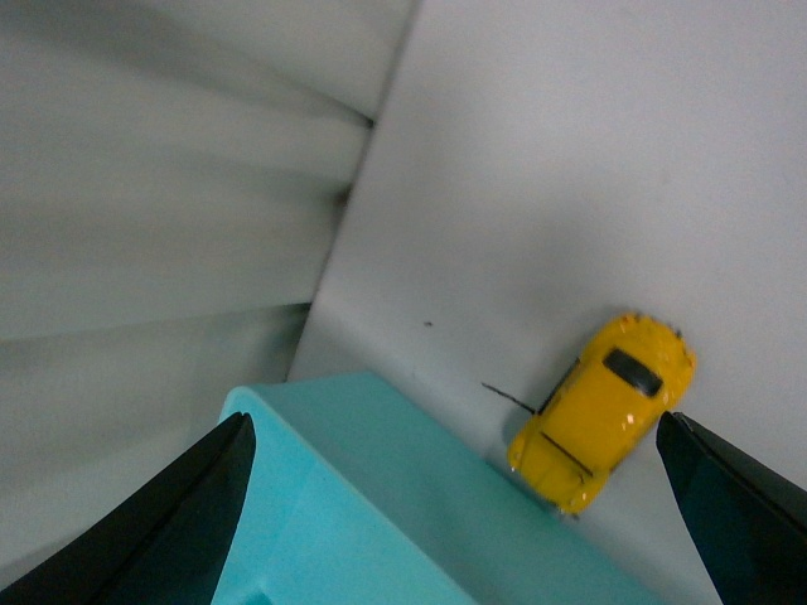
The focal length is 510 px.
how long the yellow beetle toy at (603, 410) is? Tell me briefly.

Probably 10.3 cm.

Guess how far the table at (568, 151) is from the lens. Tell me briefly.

Roughly 25.9 cm.

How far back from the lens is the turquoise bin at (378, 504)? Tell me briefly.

I'd say 20.8 cm.

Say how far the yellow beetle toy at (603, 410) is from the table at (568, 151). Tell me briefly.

I get 13.2 cm.

